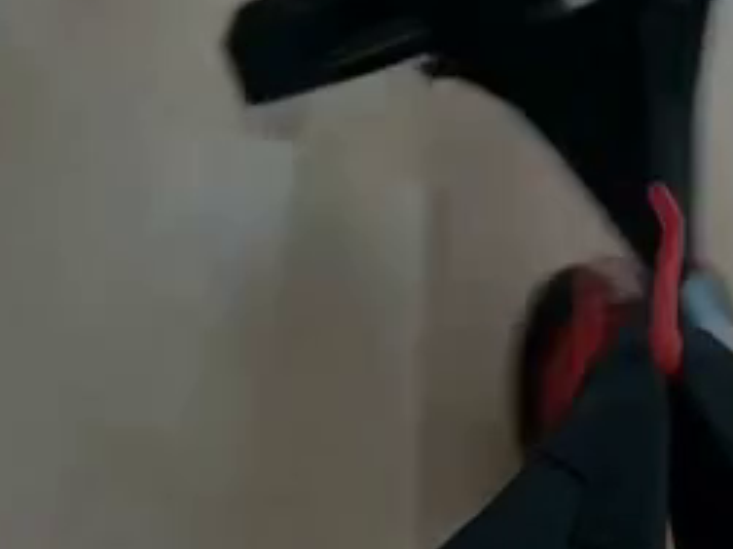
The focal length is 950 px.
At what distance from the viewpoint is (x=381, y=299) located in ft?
0.979

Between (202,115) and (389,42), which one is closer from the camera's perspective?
(389,42)

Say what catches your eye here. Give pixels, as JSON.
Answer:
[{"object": "red wire", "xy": [661, 273]}]

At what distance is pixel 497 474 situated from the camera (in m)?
0.269

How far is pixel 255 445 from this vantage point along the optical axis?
0.874 ft

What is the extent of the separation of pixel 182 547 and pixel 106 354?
0.189 feet

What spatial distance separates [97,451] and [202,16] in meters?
0.170

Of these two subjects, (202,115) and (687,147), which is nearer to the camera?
(687,147)

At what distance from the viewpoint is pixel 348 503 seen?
25.9cm

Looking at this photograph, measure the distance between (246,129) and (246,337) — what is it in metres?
0.080

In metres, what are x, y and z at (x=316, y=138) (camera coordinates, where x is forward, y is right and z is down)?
(0.333, -0.015, -0.047)

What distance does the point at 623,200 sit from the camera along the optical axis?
22.4 cm

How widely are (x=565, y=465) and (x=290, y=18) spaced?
0.656 feet

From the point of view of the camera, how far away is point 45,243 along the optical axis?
0.294 m

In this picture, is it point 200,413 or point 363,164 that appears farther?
point 363,164

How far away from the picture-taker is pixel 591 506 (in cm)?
6.4

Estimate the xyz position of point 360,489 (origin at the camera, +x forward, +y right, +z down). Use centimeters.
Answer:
(26.2, 0.0, 5.6)

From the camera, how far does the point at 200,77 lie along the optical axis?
34.2cm
